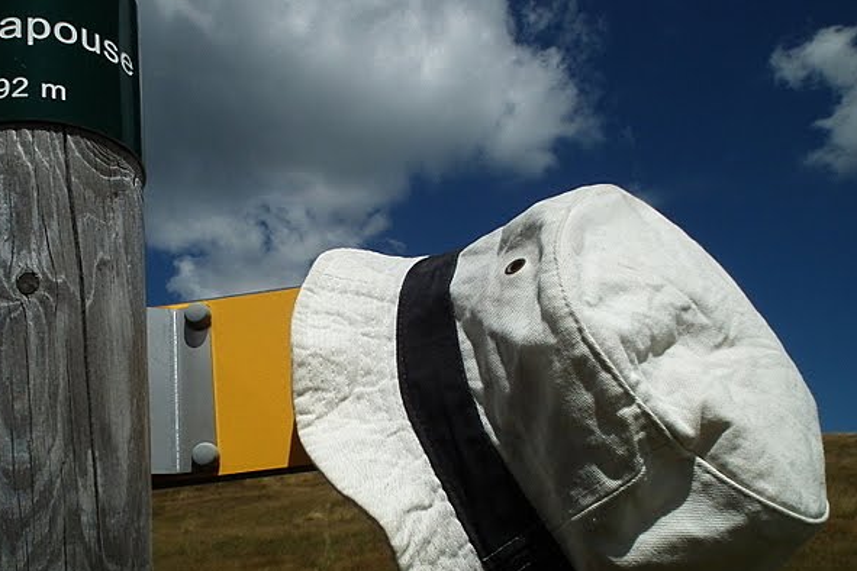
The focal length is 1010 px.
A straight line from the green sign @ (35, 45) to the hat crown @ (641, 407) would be 12.7 inches long.
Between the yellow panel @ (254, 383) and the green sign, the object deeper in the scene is the yellow panel.
